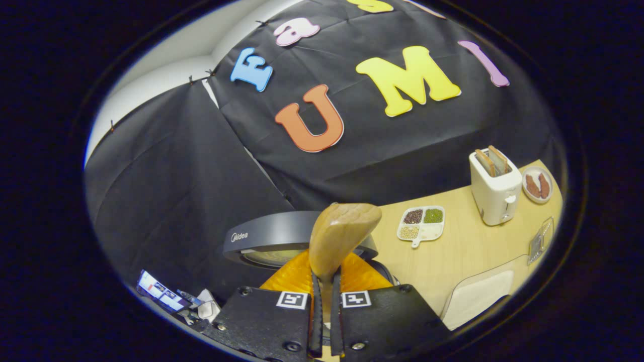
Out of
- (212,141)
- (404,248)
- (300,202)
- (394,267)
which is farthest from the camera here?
(300,202)

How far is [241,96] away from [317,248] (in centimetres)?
86.9

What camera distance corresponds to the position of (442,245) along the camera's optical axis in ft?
1.16

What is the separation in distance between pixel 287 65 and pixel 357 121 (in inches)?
17.68

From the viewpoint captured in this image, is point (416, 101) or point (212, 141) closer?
point (416, 101)

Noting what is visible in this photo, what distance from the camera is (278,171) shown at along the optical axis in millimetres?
896

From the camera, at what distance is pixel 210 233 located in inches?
32.25

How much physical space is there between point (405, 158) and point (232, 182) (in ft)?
2.88

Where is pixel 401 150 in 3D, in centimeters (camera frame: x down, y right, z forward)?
(-16.2, 32.7, 60.9)

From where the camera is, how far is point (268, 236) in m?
0.15

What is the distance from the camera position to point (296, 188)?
3.027 ft

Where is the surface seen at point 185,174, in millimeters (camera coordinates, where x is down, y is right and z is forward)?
(-71, -919, 785)

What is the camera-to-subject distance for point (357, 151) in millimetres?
688

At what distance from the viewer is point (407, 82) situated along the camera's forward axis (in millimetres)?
455

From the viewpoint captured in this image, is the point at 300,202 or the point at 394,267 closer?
the point at 394,267

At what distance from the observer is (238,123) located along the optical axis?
68.3 cm

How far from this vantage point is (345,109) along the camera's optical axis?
608mm

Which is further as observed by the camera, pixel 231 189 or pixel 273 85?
pixel 231 189

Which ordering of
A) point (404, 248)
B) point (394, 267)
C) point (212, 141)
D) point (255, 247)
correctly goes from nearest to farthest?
1. point (255, 247)
2. point (394, 267)
3. point (404, 248)
4. point (212, 141)

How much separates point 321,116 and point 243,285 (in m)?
1.25

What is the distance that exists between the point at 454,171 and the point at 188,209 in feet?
4.87

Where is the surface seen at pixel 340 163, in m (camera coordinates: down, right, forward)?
(-0.108, 0.083, 0.744)

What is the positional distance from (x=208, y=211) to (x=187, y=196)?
19.0 cm
